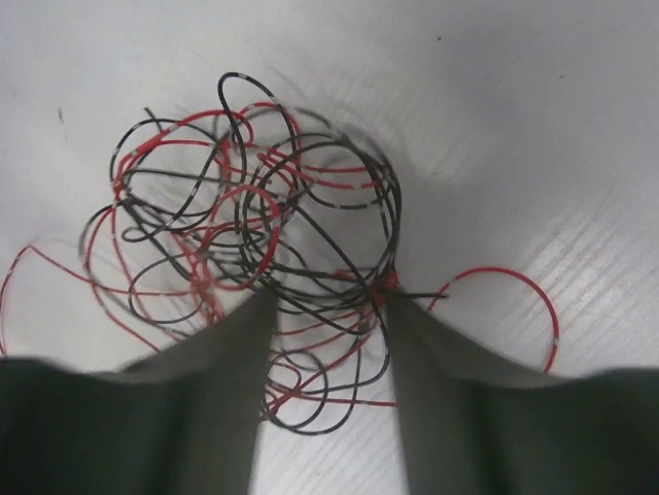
Guess how far pixel [188, 45] is from the lens.
0.170 m from the camera.
depth from camera for pixel [91, 130]
Close to 0.198 m.
Checking: how far is pixel [635, 112] from my camera right now?
The camera is 0.125 m from pixel [635, 112].
Range to pixel [247, 301]?
It's about 0.124 m away.
Find the depth of pixel [221, 442].
I'd say 0.080 m.
Which sits further from the lens, pixel [105, 155] or pixel [549, 243]?
My answer is pixel [105, 155].
Measure pixel [188, 45] to pixel [91, 130], straight line.
I'd say 0.071 m.
